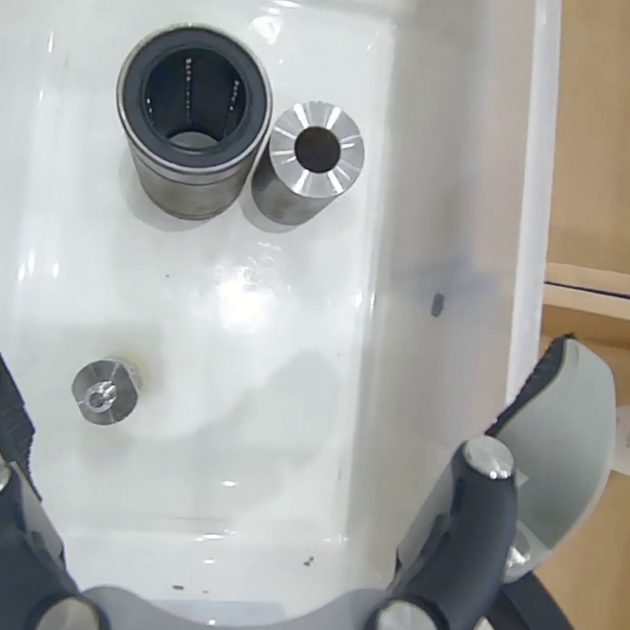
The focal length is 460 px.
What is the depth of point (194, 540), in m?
0.223
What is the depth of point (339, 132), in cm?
17.6
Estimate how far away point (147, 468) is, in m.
0.220
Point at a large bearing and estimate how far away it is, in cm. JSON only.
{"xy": [194, 98], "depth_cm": 18.4}
